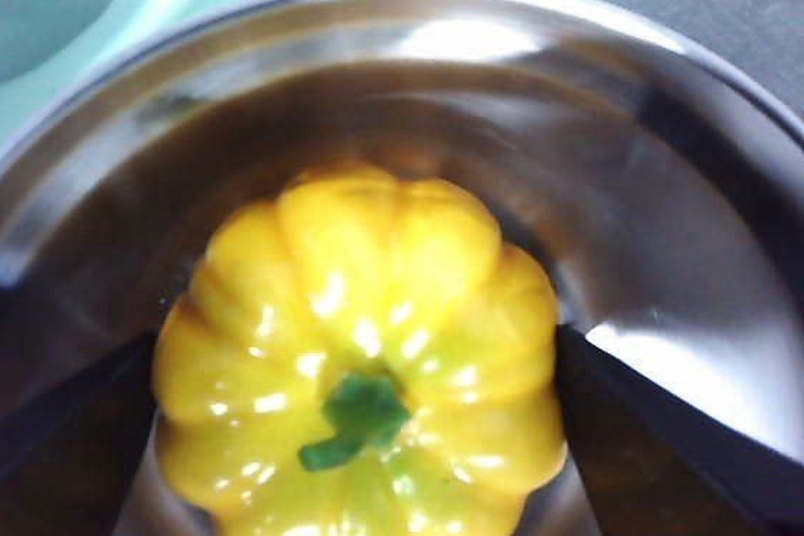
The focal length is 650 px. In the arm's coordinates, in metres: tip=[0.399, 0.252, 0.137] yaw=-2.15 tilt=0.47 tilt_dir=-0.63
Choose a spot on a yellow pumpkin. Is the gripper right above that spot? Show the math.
Yellow pumpkin: at (356, 298)
Going straight down, the gripper lands at: (359, 351)
Error right in the picture ≈ -0.002 m
Error up in the picture ≈ 0.011 m
Picture right, in the arm's axes = (cos(yaw), sin(yaw)) = (cos(-2.15), sin(-2.15)) = (-0.547, -0.837)
Picture up, in the arm's axes = (-sin(yaw), cos(yaw)) = (0.837, -0.547)
Move = error right × picture right + error up × picture up = -0.002 × (-0.547, -0.837) + 0.011 × (0.837, -0.547) = (0.010, -0.004) m
New position = tip + move = (0.399, 0.252) + (0.010, -0.004) = (0.409, 0.248) m
Distance to move = √(0.010² + (-0.004)²) = 0.011 m
Lined up (within 0.02 m)? 0.011 < 0.02, so yes
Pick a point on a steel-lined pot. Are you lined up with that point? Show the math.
Steel-lined pot: at (314, 68)
Going straight down, the gripper lands at: (359, 351)
Error right in the picture ≈ -0.008 m
Error up in the picture ≈ 0.046 m
Picture right, in the arm's axes = (cos(yaw), sin(yaw)) = (cos(-2.15), sin(-2.15)) = (-0.547, -0.837)
Picture up, in the arm's axes = (-sin(yaw), cos(yaw)) = (0.837, -0.547)
Move = error right × picture right + error up × picture up = -0.008 × (-0.547, -0.837) + 0.046 × (0.837, -0.547) = (0.043, -0.018) m
New position = tip + move = (0.399, 0.252) + (0.043, -0.018) = (0.442, 0.234) m
Distance to move = √(0.043² + (-0.018)²) = 0.047 m
Lined up (within 0.02 m)? 0.047 ≥ 0.02, so no
